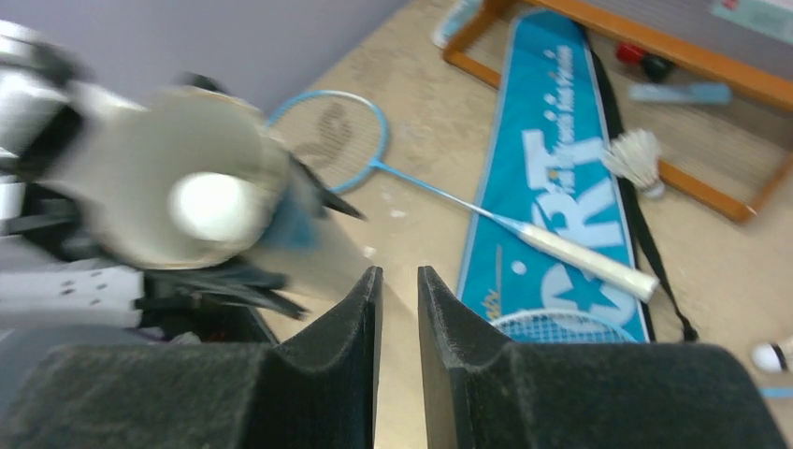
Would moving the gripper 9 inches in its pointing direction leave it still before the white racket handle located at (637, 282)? No
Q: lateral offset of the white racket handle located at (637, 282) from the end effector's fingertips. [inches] Right: 10.4 inches
